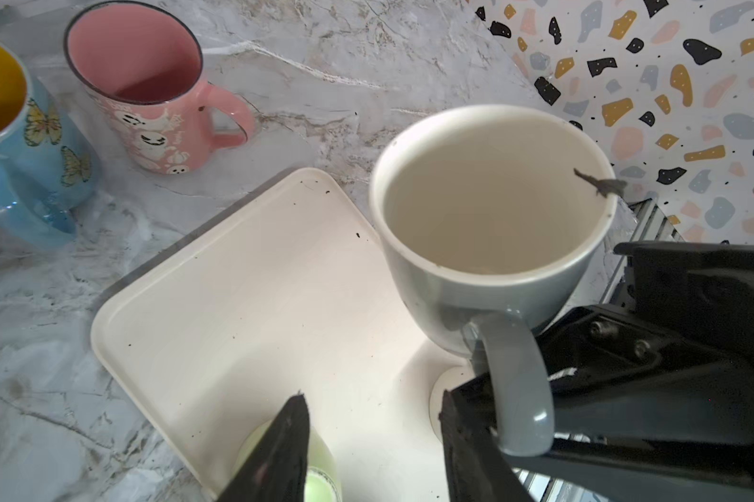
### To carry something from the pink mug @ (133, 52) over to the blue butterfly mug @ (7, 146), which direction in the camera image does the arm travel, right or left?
left

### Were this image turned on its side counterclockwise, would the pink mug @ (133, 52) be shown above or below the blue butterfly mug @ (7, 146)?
above

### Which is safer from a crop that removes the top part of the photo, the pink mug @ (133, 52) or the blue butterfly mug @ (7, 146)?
the blue butterfly mug

